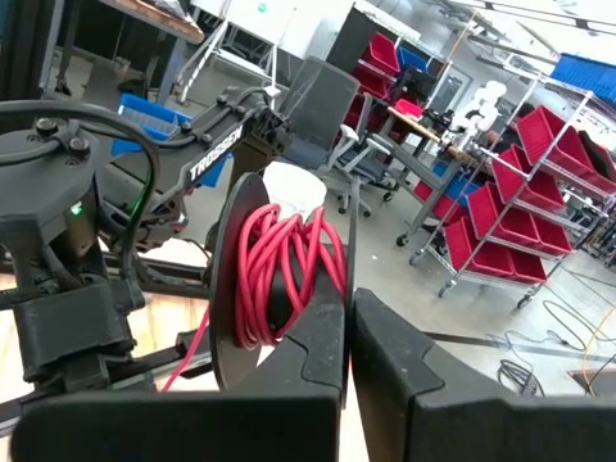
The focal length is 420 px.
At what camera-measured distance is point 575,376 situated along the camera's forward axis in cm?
309.8

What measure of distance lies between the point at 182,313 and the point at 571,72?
3.269m

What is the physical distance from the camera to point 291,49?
494.4 cm

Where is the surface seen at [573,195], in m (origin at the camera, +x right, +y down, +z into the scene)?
(2.230, -0.297, 3.465)

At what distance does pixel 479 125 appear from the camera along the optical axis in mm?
3430

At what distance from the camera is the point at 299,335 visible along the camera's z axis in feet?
0.245

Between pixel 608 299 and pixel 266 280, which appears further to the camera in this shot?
pixel 608 299

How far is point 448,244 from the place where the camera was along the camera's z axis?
3445 mm

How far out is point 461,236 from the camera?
10.990ft

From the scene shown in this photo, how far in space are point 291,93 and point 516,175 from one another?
181.4cm

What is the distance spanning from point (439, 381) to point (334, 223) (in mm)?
3546

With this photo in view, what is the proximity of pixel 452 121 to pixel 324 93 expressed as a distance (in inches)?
47.87

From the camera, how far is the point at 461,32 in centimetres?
528.1

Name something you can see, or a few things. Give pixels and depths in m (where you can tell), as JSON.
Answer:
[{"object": "red coil", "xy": [285, 277]}, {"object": "small black disc", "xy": [231, 302], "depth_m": 0.118}]

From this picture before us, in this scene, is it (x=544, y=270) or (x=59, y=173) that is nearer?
(x=59, y=173)

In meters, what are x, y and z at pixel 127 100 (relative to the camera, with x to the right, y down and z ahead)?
(-0.926, -0.669, 2.118)

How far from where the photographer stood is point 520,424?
35 mm

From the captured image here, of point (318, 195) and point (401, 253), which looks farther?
point (401, 253)
